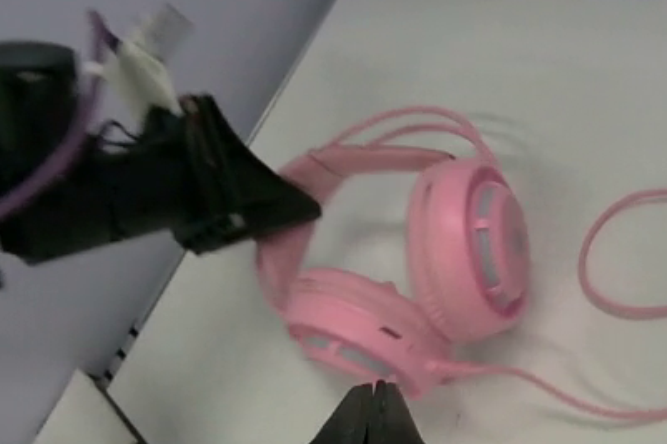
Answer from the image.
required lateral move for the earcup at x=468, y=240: Right.
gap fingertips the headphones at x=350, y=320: 20.7cm.
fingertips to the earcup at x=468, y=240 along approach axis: 16.3cm.
